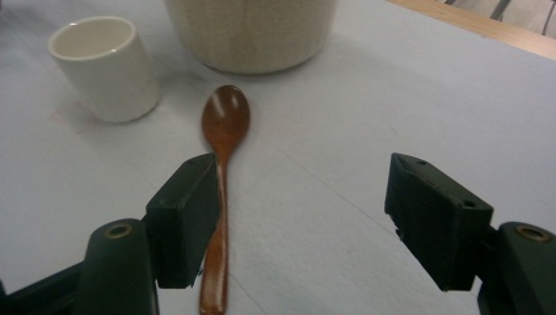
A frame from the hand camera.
In the real world, how wide is the small white cup seen at (95,46) in mm? Reply in plain English.
Maybe 59 mm.

From the image, estimate how long the small white cup seen at (95,46) really is. I need it in mm. Reply in plain English.
86 mm end to end.

Which one's nearer, the small white cup seen at (95,46) or the spoon handle seen at (213,302)? Reply in plain English.
Going with the spoon handle.

